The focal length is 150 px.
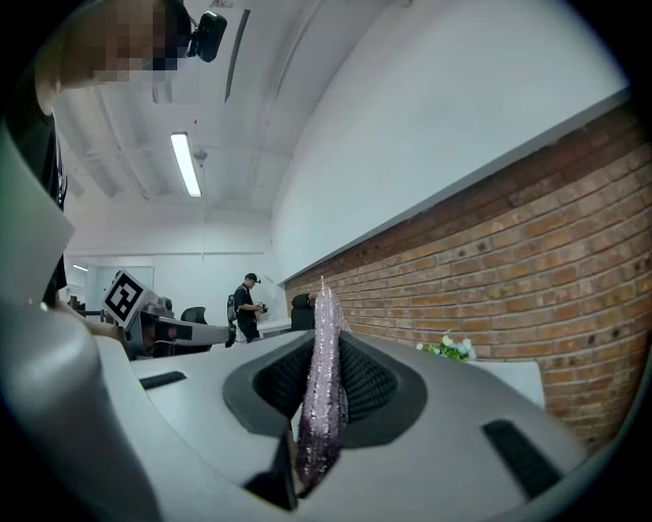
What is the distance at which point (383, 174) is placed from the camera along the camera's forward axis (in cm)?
67.0

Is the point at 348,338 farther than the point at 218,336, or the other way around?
the point at 218,336

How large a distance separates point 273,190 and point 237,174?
0.719 metres

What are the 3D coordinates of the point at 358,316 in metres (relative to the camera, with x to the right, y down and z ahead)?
(0.222, 0.427, 1.072)

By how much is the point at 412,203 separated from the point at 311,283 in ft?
4.864

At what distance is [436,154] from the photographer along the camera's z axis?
43.8 centimetres

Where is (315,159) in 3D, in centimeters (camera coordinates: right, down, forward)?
(-11.7, -93.6, 133.2)

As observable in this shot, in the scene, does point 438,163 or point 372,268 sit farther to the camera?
point 372,268

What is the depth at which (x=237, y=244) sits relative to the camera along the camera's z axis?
2959 millimetres

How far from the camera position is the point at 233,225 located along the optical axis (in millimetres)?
2995

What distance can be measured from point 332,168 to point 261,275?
8.603 ft

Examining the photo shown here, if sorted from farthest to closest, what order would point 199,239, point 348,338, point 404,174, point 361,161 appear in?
1. point 199,239
2. point 361,161
3. point 404,174
4. point 348,338

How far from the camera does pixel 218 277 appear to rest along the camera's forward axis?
2.655 metres

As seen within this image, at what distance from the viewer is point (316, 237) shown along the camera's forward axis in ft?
4.387

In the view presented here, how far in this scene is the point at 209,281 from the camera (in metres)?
2.553

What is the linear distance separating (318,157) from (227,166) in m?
1.670

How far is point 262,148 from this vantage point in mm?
1774

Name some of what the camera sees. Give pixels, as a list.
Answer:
- glittery silver-pink scrubber (323,378)
- person (246,305)
